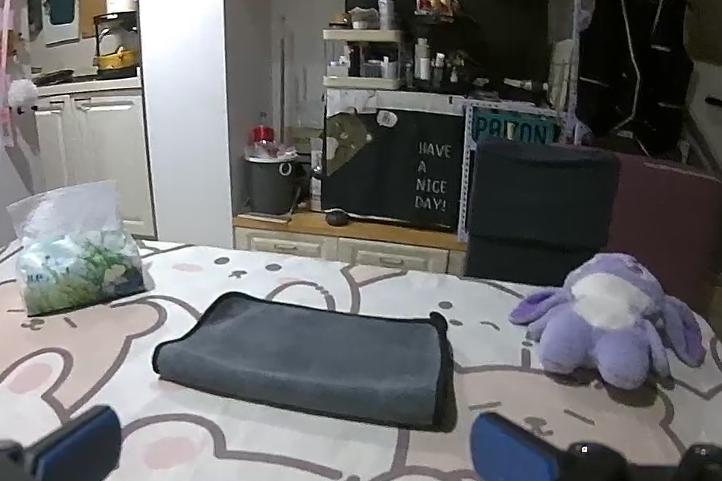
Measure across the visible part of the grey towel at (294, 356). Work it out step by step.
Real size ≈ 30.8 cm
Opposite edges: (164, 343), (450, 373)
Size in pixels = √((450 - 164)² + (373 - 343)²) = 288 px
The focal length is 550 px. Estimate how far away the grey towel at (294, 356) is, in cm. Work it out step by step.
Distance = focal length × real size / size in pixels = 550 × 30.8 / 288 = 58.8 cm
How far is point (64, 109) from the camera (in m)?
2.58
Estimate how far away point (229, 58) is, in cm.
225.1
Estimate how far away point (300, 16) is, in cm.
245.6
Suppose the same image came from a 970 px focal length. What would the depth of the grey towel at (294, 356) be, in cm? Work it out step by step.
Distance = focal length × real size / size in pixels = 970 × 30.8 / 288 = 103.7 cm
